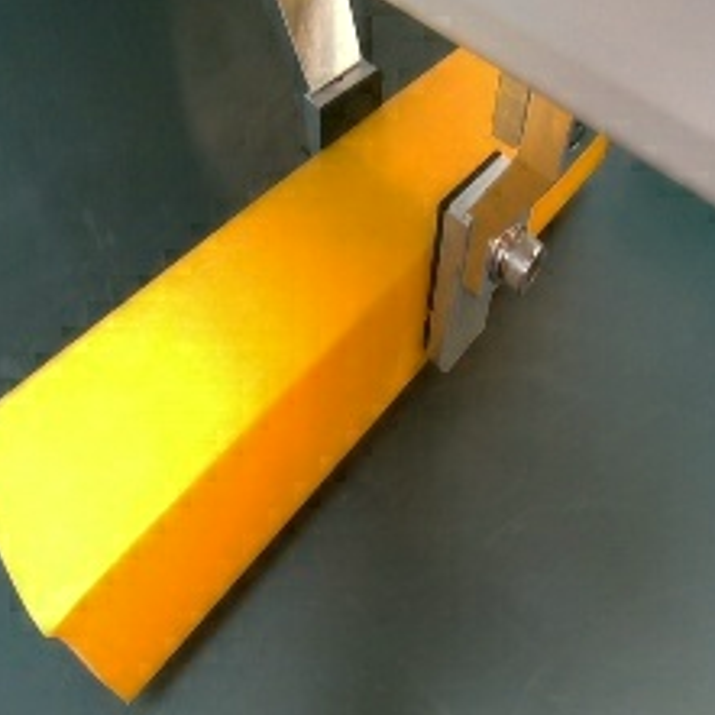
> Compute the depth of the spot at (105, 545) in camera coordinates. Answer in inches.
3.1 in.
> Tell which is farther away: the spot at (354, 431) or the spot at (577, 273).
The spot at (577, 273).
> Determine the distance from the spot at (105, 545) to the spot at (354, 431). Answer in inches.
2.4 in.
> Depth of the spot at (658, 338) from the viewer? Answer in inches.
6.6 in.
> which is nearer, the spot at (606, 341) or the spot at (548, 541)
The spot at (548, 541).
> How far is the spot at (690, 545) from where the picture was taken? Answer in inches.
5.2 in.
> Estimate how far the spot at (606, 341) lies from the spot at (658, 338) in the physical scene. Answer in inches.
0.7 in.
